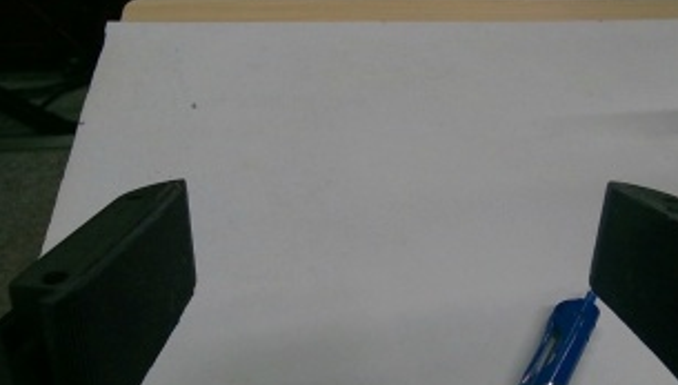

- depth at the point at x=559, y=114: 0.298 m
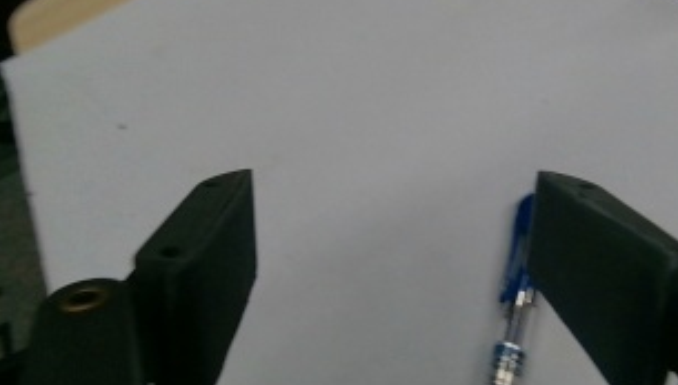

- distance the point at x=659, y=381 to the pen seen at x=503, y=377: 0.095 m
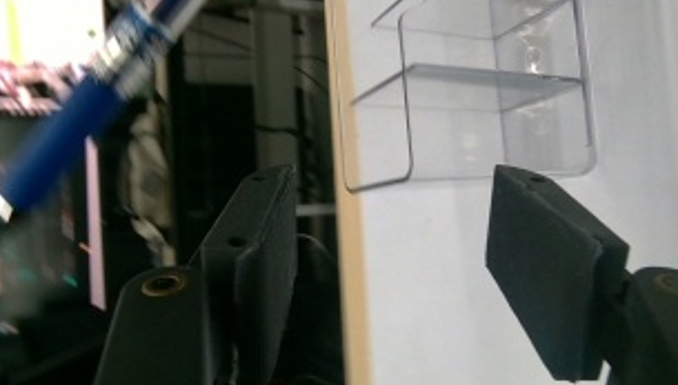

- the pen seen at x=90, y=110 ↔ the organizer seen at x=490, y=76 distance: 0.147 m
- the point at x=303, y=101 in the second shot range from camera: 0.250 m
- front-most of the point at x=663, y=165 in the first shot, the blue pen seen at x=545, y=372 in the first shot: the blue pen seen at x=545, y=372 in the first shot
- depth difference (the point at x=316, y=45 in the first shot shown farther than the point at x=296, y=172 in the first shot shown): 0.097 m
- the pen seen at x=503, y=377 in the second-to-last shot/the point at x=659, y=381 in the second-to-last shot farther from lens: the pen seen at x=503, y=377 in the second-to-last shot
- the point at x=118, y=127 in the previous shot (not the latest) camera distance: 0.270 m
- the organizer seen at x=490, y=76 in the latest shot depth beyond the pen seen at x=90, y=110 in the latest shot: 0.074 m
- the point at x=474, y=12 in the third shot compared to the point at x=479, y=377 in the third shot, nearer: the point at x=474, y=12 in the third shot
